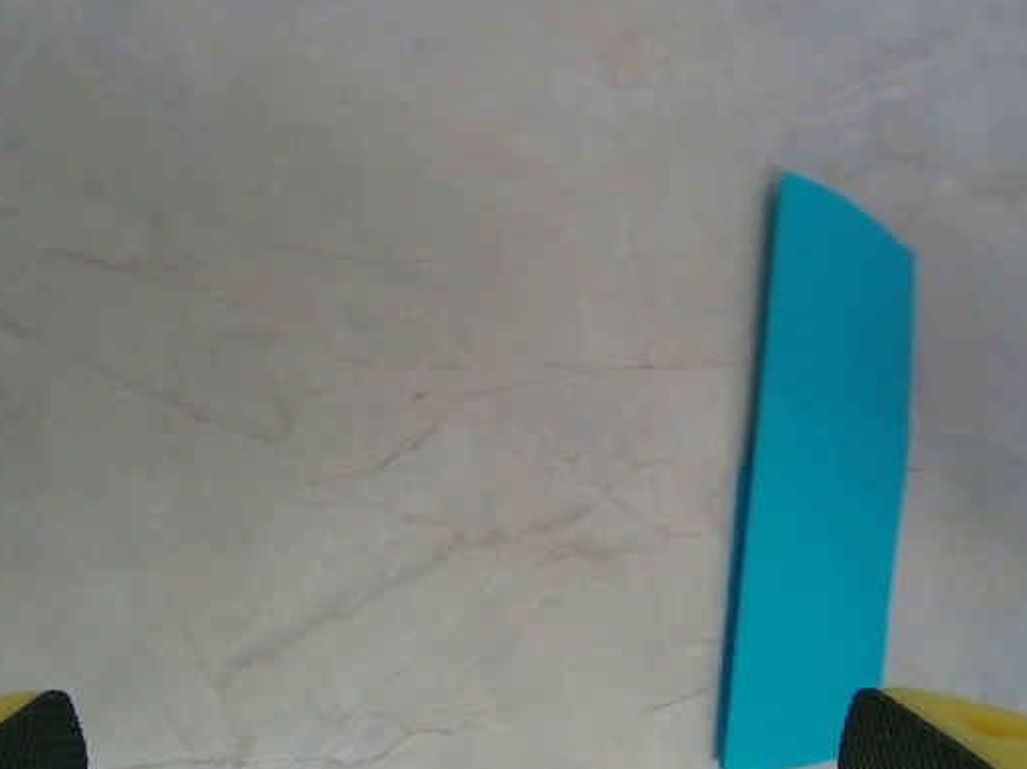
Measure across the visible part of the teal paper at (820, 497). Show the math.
True size ≈ 19.8 cm
Edges: (790, 765), (854, 207)
Apparent size = √((854 − 790)² + (765 − 207)²) = 562 px
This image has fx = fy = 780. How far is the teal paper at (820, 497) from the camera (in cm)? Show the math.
Distance from the camera = focal length × true size ÷ apparent size = 780 × 19.8 ÷ 562 = 27.5 cm
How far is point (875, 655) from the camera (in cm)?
28.7
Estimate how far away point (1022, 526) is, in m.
0.354
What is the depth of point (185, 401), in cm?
15.6
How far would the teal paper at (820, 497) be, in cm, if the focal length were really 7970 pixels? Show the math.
Distance from the camera = focal length × true size ÷ apparent size = 7970 × 19.8 ÷ 562 = 280.8 cm
